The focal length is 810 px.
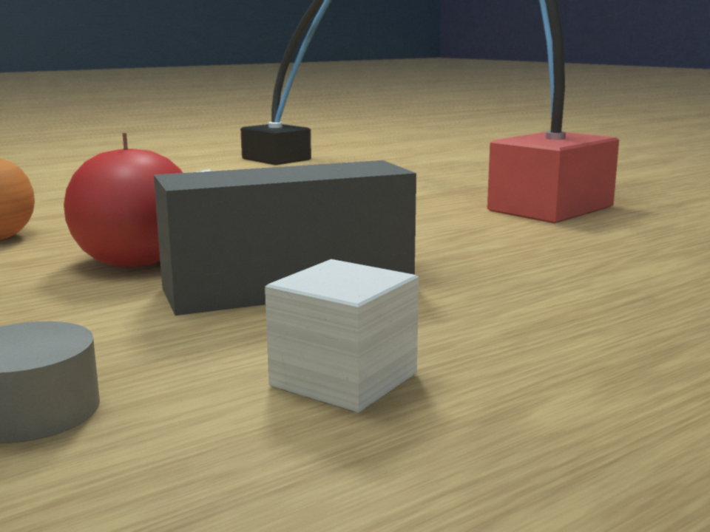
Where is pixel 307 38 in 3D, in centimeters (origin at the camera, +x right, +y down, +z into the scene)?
(-5.1, -24.4, 86.7)

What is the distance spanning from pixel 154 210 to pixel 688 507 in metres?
0.328

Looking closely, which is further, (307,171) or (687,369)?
(307,171)

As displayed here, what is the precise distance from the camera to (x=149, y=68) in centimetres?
289.7

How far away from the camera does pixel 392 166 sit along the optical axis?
18.36 inches

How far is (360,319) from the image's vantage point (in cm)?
30.2

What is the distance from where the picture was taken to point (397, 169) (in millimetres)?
457

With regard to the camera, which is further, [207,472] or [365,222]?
[365,222]

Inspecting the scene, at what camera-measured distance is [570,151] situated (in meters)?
0.601

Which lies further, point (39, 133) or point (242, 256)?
point (39, 133)

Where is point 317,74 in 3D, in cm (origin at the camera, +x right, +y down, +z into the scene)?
(-11.3, -58.0, 246.2)

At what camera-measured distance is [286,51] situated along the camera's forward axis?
0.873 metres

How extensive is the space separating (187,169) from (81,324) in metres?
0.460

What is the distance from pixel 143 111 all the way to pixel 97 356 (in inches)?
44.32

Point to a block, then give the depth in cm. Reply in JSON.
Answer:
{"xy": [278, 227], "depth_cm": 42.6}

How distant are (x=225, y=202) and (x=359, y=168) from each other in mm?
88

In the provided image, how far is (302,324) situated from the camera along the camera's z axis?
12.46 inches

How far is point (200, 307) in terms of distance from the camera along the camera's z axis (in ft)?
1.386
